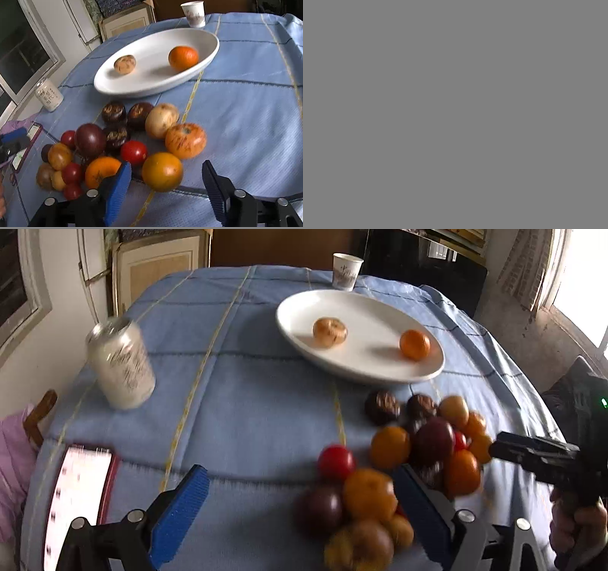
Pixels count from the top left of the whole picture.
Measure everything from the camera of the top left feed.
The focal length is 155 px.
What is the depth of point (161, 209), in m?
0.131
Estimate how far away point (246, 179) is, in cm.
12.4
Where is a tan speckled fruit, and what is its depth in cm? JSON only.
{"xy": [125, 65], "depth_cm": 28.0}
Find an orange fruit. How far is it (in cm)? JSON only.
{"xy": [162, 171], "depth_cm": 12.6}
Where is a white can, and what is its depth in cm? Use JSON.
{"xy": [49, 97], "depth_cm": 32.3}
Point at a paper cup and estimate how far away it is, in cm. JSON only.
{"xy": [193, 14], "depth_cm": 37.6}
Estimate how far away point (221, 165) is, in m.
0.142
